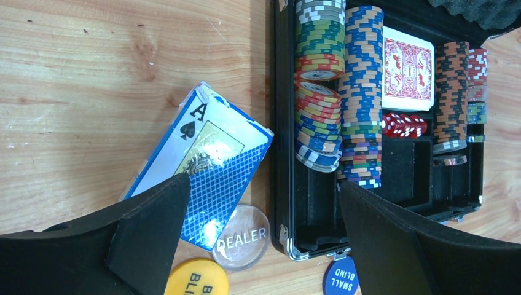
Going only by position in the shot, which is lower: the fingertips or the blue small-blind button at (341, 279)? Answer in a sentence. The blue small-blind button at (341, 279) is lower in the shot.
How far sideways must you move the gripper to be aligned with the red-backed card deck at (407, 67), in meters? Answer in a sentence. Measured left/right from the fingertips, the red-backed card deck at (407, 67) sits 0.137 m to the right.
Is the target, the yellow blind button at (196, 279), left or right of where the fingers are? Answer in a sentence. In this image, the yellow blind button at (196, 279) sits on the gripper's left.
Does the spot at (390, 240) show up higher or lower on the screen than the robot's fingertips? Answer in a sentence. The spot at (390, 240) is lower in the camera image.
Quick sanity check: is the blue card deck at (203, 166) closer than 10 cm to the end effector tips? Yes.
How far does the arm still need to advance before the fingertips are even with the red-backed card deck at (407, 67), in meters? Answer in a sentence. Along the gripper's pointing direction, the red-backed card deck at (407, 67) lies ahead of the fingertips by 0.147 m.
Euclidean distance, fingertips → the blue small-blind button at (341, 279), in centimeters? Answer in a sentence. The blue small-blind button at (341, 279) sits 17.1 cm from the gripper's fingertips.
